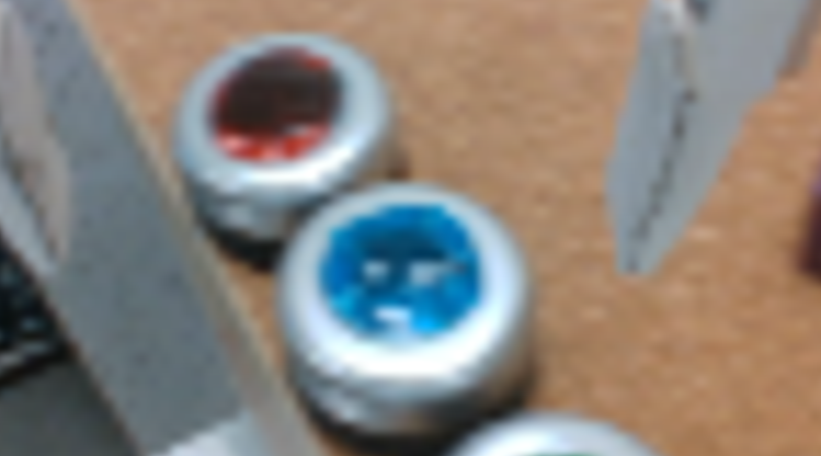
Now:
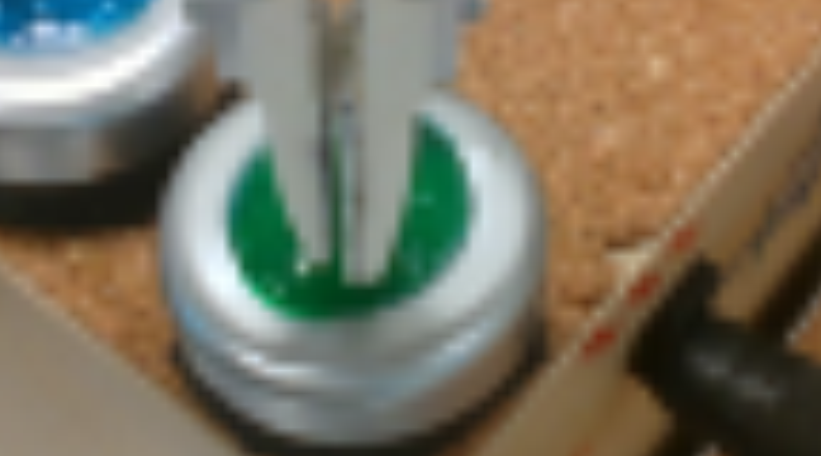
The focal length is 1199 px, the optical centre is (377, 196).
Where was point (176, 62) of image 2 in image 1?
[482, 368]
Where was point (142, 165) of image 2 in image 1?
[434, 432]
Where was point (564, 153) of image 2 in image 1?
out of view
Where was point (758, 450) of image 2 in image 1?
out of view
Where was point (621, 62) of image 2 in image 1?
out of view
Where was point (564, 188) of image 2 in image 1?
out of view
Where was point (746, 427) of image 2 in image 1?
out of view
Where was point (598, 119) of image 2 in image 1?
out of view
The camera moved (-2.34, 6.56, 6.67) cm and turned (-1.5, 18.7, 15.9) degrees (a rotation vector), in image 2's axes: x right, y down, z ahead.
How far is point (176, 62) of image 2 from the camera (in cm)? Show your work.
Match in image 1: (482, 368)
Lens distortion: small
With the camera's turn undone = (482, 368) rotated by (1.5, -18.7, -15.9) degrees = (131, 358)
Parallax in y = 358 - 62 = 296 px
Pixels from centre = 358 - 196 = 162 px
Depth = (focal length · move down - pixels from centre · move ahead) / parallax = (1199 · 6.56 - 162 · 6.67) / 296 = (7865.44 - 1080.54) / 296 = 6784.9 / 296 = 22.9 cm
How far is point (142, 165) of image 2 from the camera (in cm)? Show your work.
Match in image 1: (434, 432)
Lens distortion: small
With the camera's turn undone = (434, 432) rotated by (1.5, -18.7, -15.9) degrees = (101, 436)
Parallax in y = 436 - 165 = 271 px
Pixels from centre = 436 - 196 = 240 px
Depth = (focal length · move down - pixels from centre · move ahead) / parallax = (1199 · 6.56 - 240 · 6.67) / 271 = (7865.44 - 1600.8) / 271 = 6264.64 / 271 = 23.1 cm
